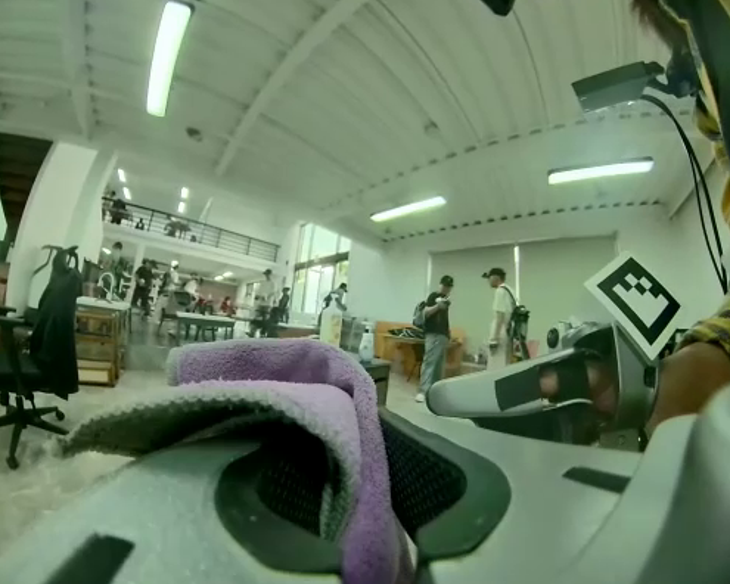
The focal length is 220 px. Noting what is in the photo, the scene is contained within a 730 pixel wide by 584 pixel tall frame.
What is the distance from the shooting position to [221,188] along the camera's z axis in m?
2.717

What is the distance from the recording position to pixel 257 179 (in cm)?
301.6

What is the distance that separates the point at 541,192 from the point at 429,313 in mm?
2488

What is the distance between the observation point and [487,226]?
3.938m

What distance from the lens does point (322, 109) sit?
6.059ft

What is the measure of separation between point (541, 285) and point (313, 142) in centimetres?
418.3

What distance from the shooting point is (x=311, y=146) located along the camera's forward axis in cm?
239.4

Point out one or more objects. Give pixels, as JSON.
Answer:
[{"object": "cloth", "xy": [313, 393]}]

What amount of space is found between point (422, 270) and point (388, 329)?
1468 mm

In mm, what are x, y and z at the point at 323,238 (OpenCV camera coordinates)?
(-975, -1294, 5181)

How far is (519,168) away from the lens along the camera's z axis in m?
2.325

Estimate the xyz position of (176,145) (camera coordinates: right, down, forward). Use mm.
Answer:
(-2446, -1972, 2050)

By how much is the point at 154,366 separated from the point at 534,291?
232.46 inches

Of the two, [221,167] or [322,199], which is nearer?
[221,167]

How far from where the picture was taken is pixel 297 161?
267.9 cm

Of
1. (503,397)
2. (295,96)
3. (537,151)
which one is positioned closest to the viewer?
(503,397)

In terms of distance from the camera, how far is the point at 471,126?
187.2 cm

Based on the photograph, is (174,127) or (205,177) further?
(205,177)
